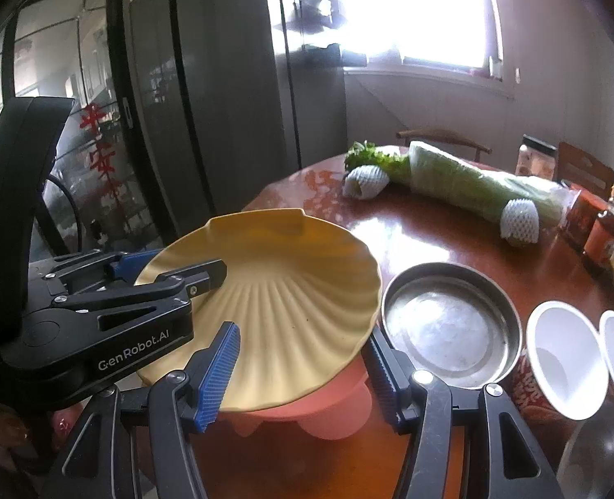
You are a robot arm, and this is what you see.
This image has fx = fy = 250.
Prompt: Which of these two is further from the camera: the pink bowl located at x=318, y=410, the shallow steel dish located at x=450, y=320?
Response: shallow steel dish

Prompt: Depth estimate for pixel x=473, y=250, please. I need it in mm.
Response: 276

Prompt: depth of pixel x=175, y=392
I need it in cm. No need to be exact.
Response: 6

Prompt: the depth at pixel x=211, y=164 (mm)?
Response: 1029

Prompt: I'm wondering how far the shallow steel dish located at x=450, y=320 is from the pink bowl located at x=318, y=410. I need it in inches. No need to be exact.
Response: 6

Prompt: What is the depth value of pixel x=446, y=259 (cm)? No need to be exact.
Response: 27

